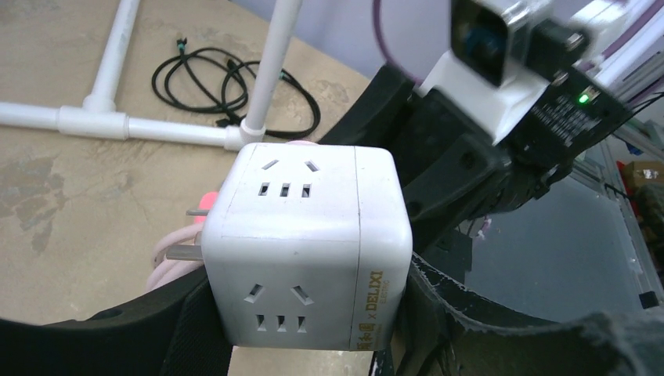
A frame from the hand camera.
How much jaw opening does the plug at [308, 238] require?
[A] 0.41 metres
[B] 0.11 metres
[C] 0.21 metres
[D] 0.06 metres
D

